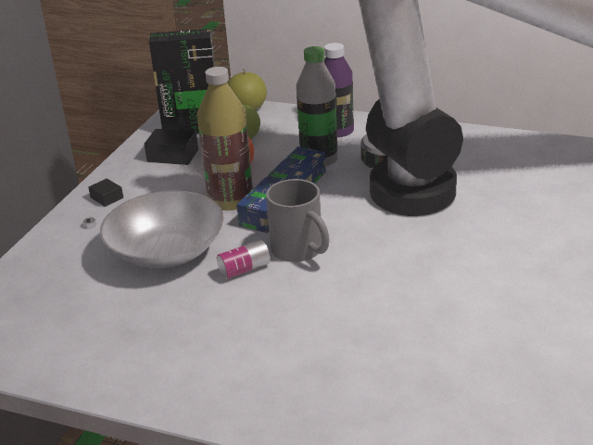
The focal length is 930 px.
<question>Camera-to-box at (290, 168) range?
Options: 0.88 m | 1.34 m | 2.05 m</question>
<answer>1.34 m</answer>
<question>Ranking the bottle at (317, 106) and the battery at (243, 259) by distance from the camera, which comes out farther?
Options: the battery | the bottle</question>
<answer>the bottle</answer>
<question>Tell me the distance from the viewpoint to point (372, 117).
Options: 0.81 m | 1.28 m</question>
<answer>1.28 m</answer>
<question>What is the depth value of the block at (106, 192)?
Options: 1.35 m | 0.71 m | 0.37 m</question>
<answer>1.35 m</answer>
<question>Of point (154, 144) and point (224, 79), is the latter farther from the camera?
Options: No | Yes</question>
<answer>No</answer>
